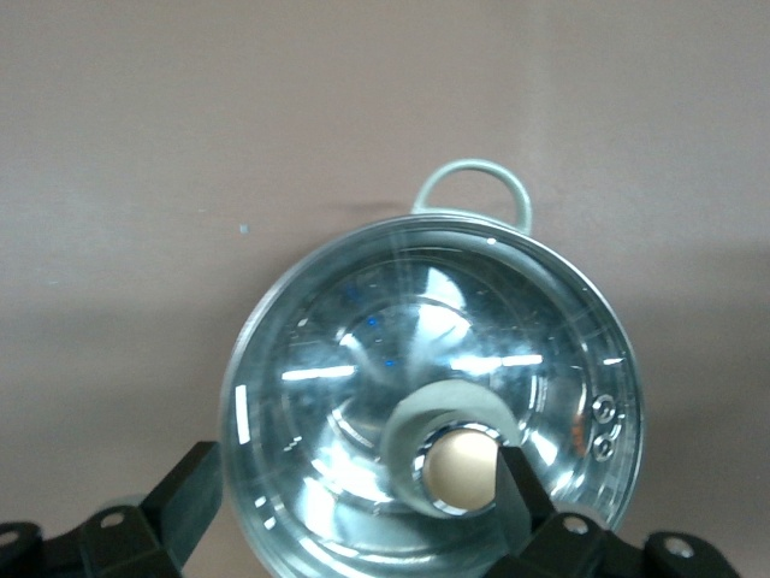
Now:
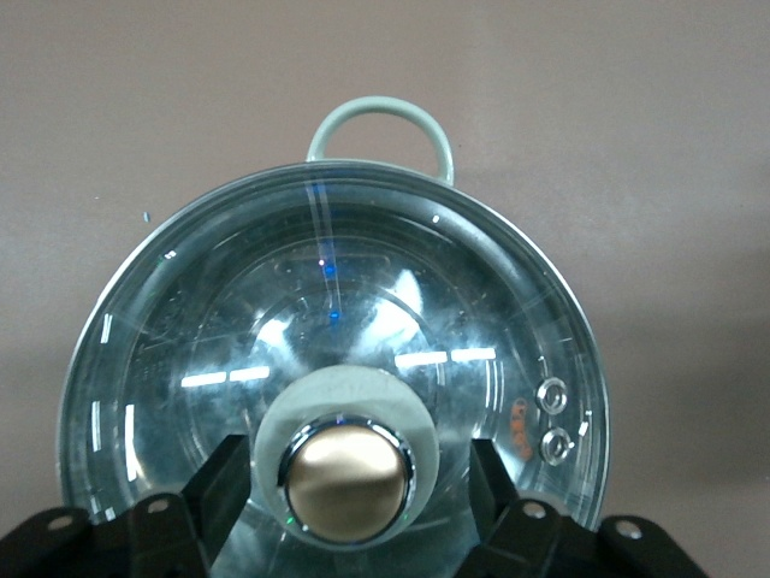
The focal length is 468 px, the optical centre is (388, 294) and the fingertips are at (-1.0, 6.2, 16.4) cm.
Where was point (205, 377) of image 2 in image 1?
[302, 373]
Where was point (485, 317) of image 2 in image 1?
[534, 329]
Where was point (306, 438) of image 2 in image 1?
[436, 437]
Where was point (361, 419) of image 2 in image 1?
[469, 423]
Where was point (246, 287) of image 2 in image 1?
[335, 298]
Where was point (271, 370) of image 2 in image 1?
[354, 368]
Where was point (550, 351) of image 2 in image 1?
[593, 359]
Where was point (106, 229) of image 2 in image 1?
[210, 237]
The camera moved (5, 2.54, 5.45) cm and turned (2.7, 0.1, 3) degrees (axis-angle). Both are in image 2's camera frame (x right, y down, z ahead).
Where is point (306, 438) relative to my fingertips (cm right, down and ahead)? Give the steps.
Same point in image 1: (436, 437)
Lens distortion: small
With the camera's turn undone = (436, 437) rotated by (-2.7, -0.1, -3) degrees = (444, 459)
Parallax in x = 444 - 306 = 138 px
Pixels from centre = 444 - 388 = 56 px
Depth = (focal length × move right - pixels from centre × move ahead) / parallax = (468 × 5 - 56 × 5.45) / 138 = (2340 - 305.2) / 138 = 2034.8 / 138 = 14.7 cm
Right of the camera = (x - centre x) × depth / focal length = (306 - 388) × 14.7 / 468 = -2.6 cm
Down from the camera = (y - centre y) × depth / focal length = (438 - 294) × 14.7 / 468 = 4.5 cm
Offset = (right, down, depth) - fingertips = (-2.6, 4.5, 14.7) - (-1.0, 6.2, 16.4) = (-1.6, -1.7, -1.7) cm
Is that point where the fingertips would close? maybe
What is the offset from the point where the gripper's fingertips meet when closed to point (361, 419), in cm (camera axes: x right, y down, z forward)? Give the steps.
Same point in image 1: (469, 423)
Lens distortion: small
With the camera's turn undone = (469, 423) rotated by (-2.7, -0.1, -3) degrees = (477, 443)
Parallax in x = 477 - 361 = 116 px
Pixels from centre = 477 - 388 = 89 px
Depth = (focal length × move right - pixels from centre × move ahead) / parallax = (468 × 5 - 89 × 5.45) / 116 = (2340 - 485.05) / 116 = 1854.95 / 116 = 16.0 cm
Right of the camera = (x - centre x) × depth / focal length = (361 - 388) × 16.0 / 468 = -0.9 cm
Down from the camera = (y - centre y) × depth / focal length = (419 - 294) × 16.0 / 468 = 4.3 cm
Offset = (right, down, depth) - fingertips = (-0.9, 4.3, 16.0) - (-1.0, 6.2, 16.4) = (0.1, -1.9, -0.4) cm
Is that point where the fingertips would close? no
